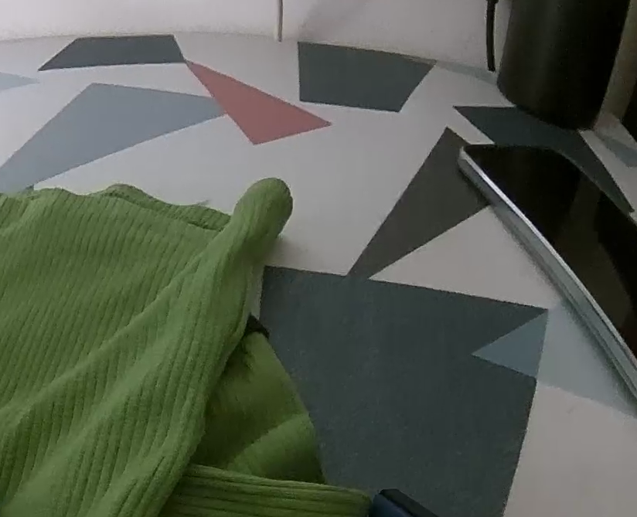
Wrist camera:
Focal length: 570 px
Input: Range to the surface at (447, 406)?
Output: 184 millimeters
Input: Can you see whether the surface at (84, 178) or the table seen at (403, 358) is farther from the camera?
Output: the surface at (84, 178)
